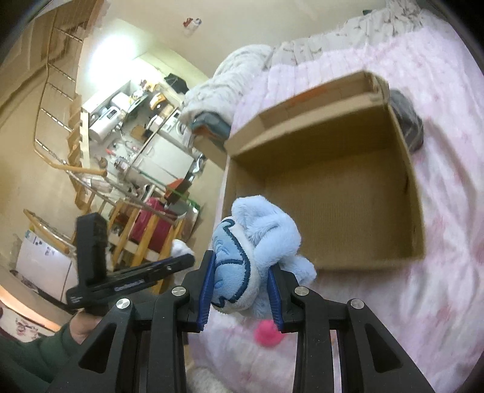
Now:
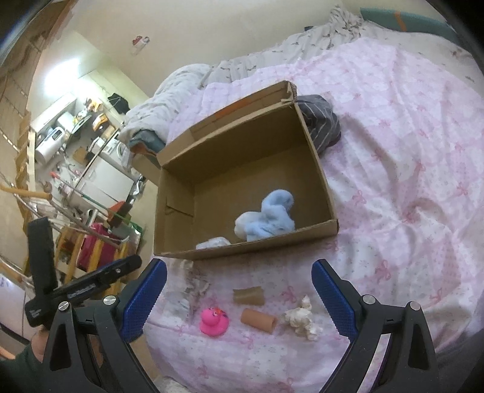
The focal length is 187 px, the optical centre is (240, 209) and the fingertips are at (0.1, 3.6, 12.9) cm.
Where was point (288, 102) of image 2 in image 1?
[378, 100]
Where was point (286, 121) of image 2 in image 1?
[374, 123]
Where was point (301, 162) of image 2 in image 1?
[385, 170]
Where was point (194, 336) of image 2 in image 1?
[246, 341]
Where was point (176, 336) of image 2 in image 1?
[227, 336]
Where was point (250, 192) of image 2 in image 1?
[328, 195]
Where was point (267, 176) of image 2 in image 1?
[347, 180]
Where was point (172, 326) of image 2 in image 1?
[225, 326]
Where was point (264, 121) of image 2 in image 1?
[350, 119]
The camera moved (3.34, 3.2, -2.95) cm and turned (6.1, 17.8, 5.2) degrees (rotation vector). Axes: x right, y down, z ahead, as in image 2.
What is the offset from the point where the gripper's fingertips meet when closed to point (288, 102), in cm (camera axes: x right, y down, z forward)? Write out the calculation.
Match in image 1: (378, 100)
Lens distortion: too large to triangulate
Estimated depth ≈ 24.4 cm
Right of the camera ≈ 7.3 cm
Down from the camera ≈ -16.5 cm
From the fingertips = (right, down, depth) − fingertips = (7.3, -16.5, 24.4) − (0.1, 3.6, 12.9) = (7.2, -20.1, 11.5) cm
Between the fingers? no
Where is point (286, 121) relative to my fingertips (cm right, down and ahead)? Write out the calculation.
Match in image 1: (374, 123)
Lens distortion: too large to triangulate
Estimated depth ≈ 26.4 cm
Right of the camera ≈ 7.3 cm
Down from the camera ≈ -13.8 cm
From the fingertips = (right, down, depth) − fingertips = (7.3, -13.8, 26.4) − (0.1, 3.6, 12.9) = (7.2, -17.4, 13.5) cm
Between the fingers? no
